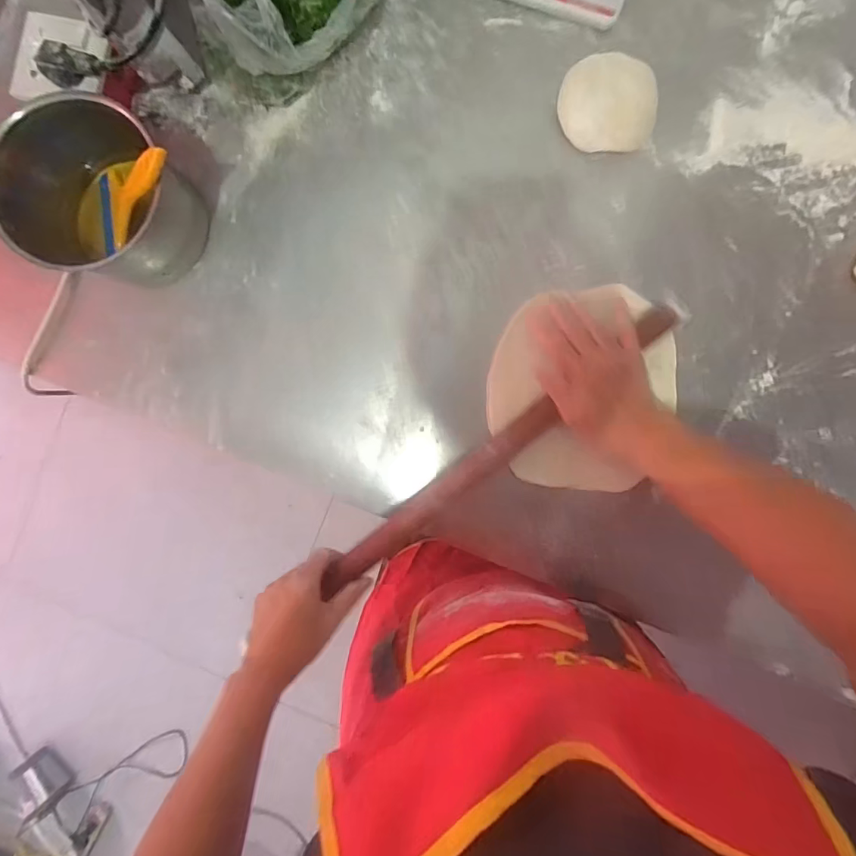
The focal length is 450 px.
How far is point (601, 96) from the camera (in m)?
0.450
